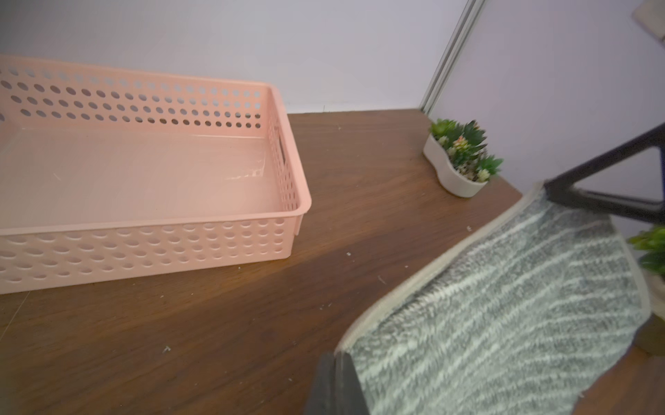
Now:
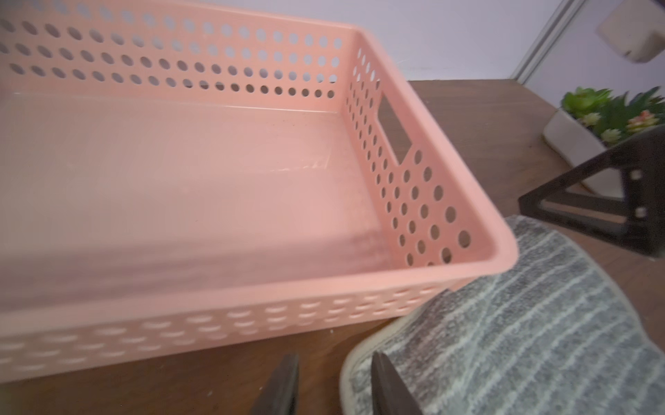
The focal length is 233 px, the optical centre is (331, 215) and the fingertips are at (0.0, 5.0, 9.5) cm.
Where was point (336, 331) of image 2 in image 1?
[242, 267]
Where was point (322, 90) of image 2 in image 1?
[251, 123]
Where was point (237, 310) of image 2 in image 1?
[167, 226]
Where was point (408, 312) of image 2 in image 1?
[285, 256]
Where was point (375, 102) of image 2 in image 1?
[277, 130]
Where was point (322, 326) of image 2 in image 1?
[231, 260]
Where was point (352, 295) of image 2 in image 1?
[232, 222]
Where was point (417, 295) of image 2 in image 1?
[276, 228]
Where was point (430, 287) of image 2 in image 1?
[278, 221]
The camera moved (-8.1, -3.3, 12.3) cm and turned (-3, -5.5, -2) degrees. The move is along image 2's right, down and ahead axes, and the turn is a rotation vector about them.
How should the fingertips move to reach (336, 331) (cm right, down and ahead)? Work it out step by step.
Same point in image 1: (242, 267)
Lens distortion: small
With the camera's turn undone = (242, 267) rotated by (3, 5.5, 2) degrees = (266, 250)
Disparity in y = 250 - 331 = -81 px
Pixels from centre = 250 - 215 = 35 px
Depth = (focal length * move down - pixels from centre * move ahead) / disparity = (233 * (-3.3) - 35 * 12.3) / (-81) = (-768.9 - 430.5) / (-81) = -1199.4 / (-81) = 14.8 cm
Right of the camera: about 0.3 cm
Down from the camera: about 6.9 cm
From the fingertips = (right, down, depth) - fingertips = (0.3, 6.9, 14.8) - (0.0, 5.0, 9.5) = (0.3, 1.9, 5.3) cm
If I closed now, would that point be between the fingertips? no
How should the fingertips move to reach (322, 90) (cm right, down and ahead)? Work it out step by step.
Same point in image 1: (251, 123)
Lens distortion: small
With the camera's turn undone = (251, 123) rotated by (3, 5.5, 2) degrees = (277, 109)
Disparity in x = 277 - 322 = -45 px
Pixels from centre = 277 - 331 = -54 px
Depth = (focal length * move right - pixels from centre * move ahead) / disparity = (233 * (-8.1) - (-54) * 12.3) / (-45) = (-1887.3 - (-664.2)) / (-45) = -1223.1 / (-45) = 27.2 cm
Right of the camera: about -1.1 cm
Down from the camera: about -13.6 cm
From the fingertips = (right, down, depth) - fingertips = (-1.1, -13.6, 27.2) - (0.0, 5.0, 9.5) = (-1.1, -18.6, 17.7) cm
If I closed now, would that point be between the fingertips? no
